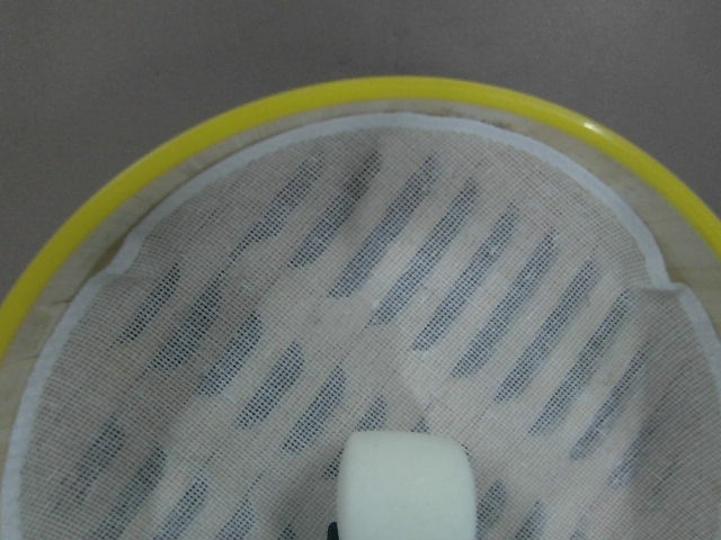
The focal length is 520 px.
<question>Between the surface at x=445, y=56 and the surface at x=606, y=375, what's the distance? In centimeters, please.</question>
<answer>12.9 cm</answer>
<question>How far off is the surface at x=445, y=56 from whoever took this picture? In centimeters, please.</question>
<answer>19.8 cm</answer>
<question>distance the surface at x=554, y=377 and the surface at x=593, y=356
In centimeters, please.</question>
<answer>1.5 cm</answer>
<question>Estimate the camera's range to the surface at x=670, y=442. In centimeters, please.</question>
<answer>17.2 cm</answer>
